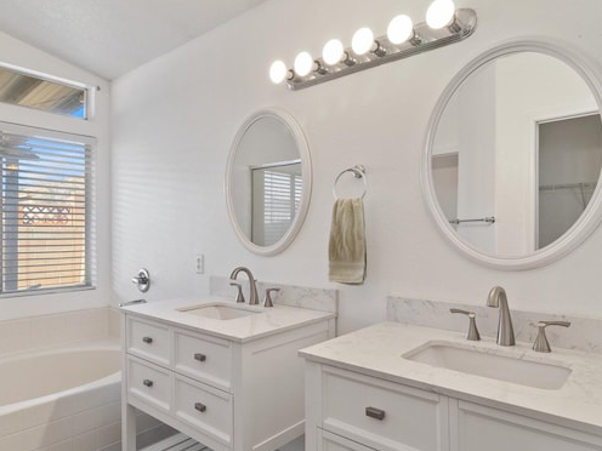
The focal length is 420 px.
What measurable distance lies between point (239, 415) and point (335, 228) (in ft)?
2.70

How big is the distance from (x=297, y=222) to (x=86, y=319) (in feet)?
6.61

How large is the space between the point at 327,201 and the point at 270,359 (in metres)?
0.76

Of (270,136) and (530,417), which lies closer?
(530,417)

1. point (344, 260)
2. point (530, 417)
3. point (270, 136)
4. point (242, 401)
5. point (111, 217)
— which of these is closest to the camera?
point (530, 417)

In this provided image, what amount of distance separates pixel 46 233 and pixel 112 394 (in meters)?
1.37

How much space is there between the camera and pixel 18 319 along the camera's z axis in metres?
2.72

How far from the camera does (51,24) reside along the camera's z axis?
8.43 feet

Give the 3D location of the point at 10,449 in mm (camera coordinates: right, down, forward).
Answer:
(-1345, 1037, 1863)

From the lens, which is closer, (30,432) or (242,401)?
(242,401)

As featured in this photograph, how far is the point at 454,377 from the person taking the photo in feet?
3.43

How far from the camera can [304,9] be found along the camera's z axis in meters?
2.03

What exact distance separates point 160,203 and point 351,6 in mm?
1675

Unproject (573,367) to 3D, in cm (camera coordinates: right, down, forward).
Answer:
(74, 39, 112)

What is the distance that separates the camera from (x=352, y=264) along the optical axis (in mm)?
1734

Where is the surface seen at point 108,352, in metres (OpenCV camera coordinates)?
(-1.34, 0.89, 2.85)

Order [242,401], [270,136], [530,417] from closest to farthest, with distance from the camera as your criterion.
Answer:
1. [530,417]
2. [242,401]
3. [270,136]

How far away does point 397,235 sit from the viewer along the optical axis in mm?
1690

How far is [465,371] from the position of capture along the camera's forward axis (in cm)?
136

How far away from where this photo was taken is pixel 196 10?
2303 mm

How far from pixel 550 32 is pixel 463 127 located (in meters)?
0.38

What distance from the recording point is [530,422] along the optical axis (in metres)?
0.88

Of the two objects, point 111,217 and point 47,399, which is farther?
point 111,217
